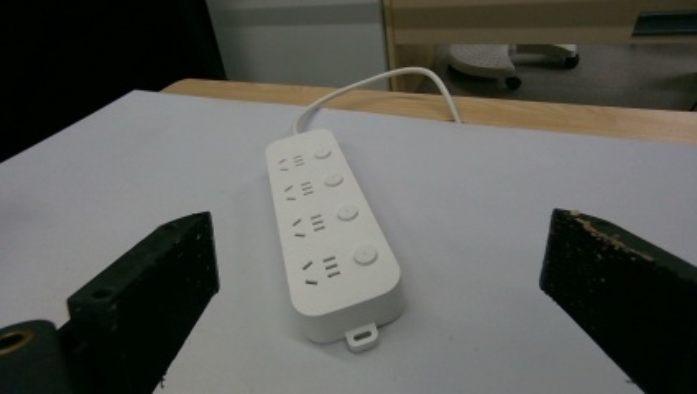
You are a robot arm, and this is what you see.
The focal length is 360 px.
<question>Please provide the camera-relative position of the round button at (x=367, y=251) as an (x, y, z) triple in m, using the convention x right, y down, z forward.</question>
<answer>[0.012, 0.035, 0.225]</answer>
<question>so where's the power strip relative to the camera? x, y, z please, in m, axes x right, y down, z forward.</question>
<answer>[-0.003, 0.043, 0.222]</answer>
